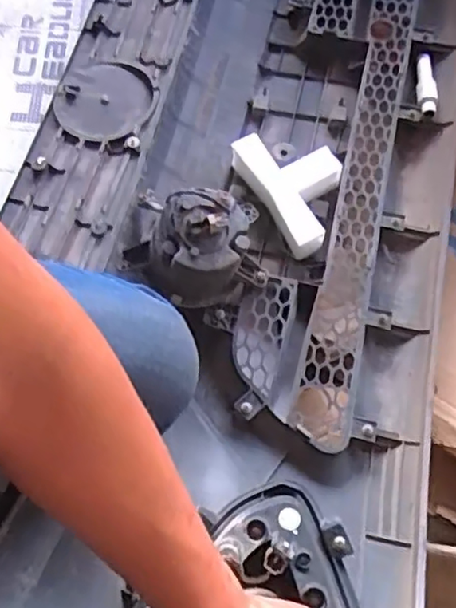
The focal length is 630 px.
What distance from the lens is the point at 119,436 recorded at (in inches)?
14.14

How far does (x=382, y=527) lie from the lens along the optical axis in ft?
2.176

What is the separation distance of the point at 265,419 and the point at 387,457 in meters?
0.143

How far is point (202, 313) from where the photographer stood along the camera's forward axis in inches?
30.48

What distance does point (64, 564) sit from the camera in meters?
0.584

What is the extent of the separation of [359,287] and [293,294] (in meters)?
0.094

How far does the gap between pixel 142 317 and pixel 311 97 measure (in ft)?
1.870

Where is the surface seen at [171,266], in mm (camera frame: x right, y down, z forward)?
(-64, -43, 706)

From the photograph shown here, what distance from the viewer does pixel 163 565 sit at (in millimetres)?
398

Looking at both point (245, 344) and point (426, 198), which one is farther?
point (426, 198)

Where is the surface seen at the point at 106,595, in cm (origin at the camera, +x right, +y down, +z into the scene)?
(-11.3, 27.0, 57.7)

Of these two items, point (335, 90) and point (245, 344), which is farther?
point (335, 90)

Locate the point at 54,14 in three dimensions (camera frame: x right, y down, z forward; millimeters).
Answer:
(-278, -463, 992)

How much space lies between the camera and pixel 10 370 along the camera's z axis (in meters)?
0.318

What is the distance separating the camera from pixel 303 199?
0.830m

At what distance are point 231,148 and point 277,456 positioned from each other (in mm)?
424

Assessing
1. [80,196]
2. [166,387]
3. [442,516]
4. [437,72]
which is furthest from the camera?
[437,72]

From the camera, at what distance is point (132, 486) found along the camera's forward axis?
1.217 ft

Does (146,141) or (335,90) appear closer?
(146,141)

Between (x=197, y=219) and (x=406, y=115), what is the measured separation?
394 millimetres

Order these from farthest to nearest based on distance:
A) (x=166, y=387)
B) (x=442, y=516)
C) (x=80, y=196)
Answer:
(x=80, y=196)
(x=442, y=516)
(x=166, y=387)

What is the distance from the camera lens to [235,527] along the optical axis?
57.4 centimetres

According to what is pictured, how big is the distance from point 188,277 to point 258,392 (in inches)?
6.07
